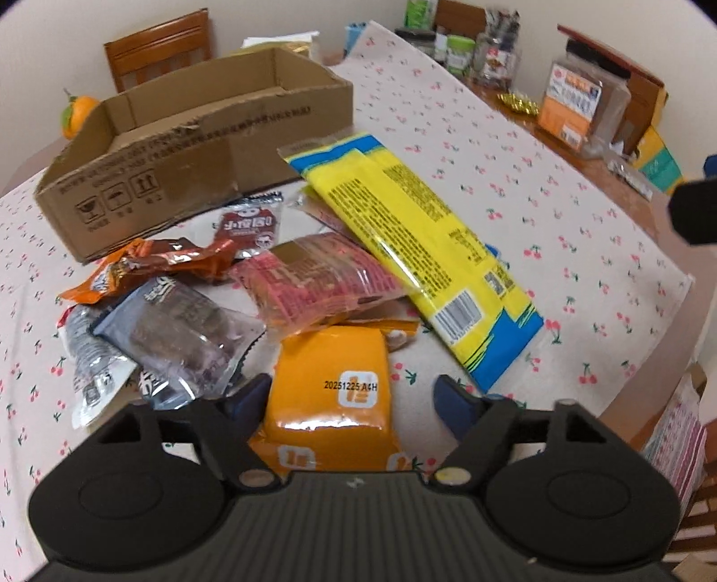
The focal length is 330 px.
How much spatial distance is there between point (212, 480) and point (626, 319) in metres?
0.261

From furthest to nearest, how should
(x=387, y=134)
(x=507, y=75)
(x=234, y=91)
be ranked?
(x=507, y=75) → (x=234, y=91) → (x=387, y=134)

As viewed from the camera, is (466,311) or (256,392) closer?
(256,392)

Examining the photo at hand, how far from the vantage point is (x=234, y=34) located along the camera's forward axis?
890 millimetres

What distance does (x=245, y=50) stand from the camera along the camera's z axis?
392mm

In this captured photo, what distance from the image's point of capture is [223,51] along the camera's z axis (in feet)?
3.037

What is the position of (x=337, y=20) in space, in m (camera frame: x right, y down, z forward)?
(-0.071, -1.150, 1.009)

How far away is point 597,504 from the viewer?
0.041 meters

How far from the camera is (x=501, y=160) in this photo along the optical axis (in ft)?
0.968

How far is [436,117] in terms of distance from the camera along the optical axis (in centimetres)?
34.6

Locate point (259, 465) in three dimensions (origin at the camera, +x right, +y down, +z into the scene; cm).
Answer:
(-2.1, 3.6, 6.4)

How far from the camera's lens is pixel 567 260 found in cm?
21.5

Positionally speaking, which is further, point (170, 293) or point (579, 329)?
point (579, 329)

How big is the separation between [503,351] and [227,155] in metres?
0.216

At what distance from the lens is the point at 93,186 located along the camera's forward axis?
0.167 meters

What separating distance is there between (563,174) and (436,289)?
261mm

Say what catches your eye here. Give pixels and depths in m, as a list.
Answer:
- long yellow packet (417, 251): 0.171 m
- empty cardboard box (193, 148): 0.190 m
- orange packet (332, 390): 0.132 m

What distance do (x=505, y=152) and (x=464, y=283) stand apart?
226 millimetres
